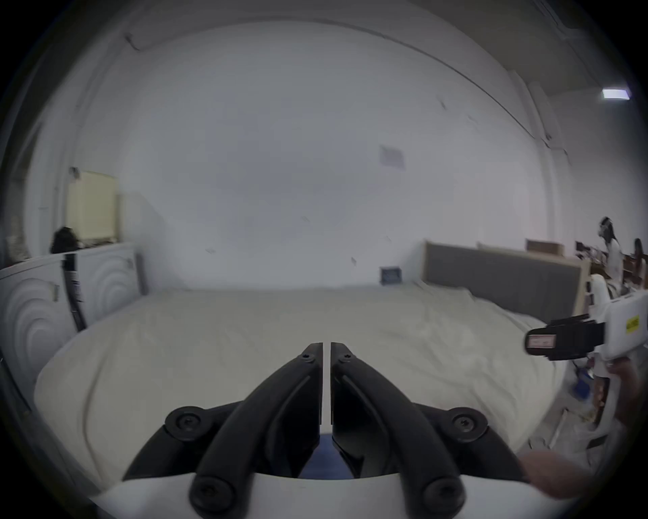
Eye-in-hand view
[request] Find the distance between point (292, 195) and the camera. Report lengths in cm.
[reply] 121.0 cm.
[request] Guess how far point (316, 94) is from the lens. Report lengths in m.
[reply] 1.119 m.
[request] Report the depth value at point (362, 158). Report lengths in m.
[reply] 1.273 m.
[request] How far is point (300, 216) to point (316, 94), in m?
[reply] 1.000 m.
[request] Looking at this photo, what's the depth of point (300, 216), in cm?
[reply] 124.0 cm.
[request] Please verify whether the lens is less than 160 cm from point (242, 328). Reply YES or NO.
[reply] YES.
